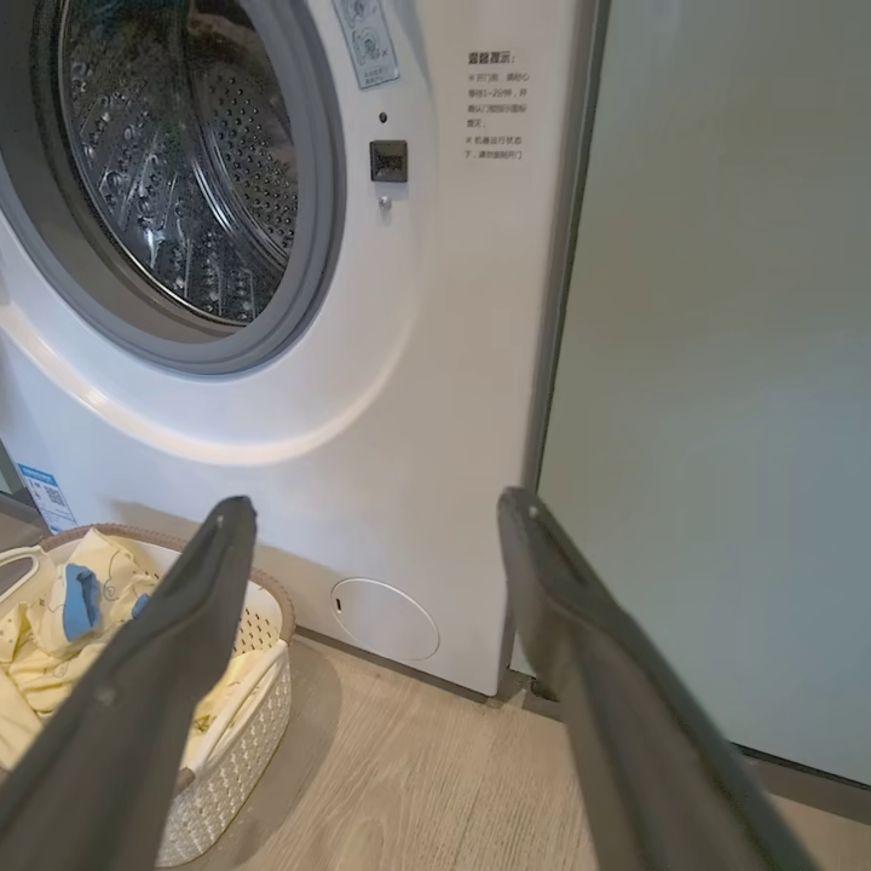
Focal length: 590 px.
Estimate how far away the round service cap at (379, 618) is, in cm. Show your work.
Physical size ≈ 11.1 cm
Edge pixels: (330, 599), (439, 641)
Size in pixels = sqrt((439 - 330)^2 + (641 - 599)^2) = 117 px
Depth = focal length * physical size / size in pixels = 590 * 11.1 / 117 = 56.0 cm
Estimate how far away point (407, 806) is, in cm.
50.4
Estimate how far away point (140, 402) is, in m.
0.558
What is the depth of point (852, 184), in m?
0.244
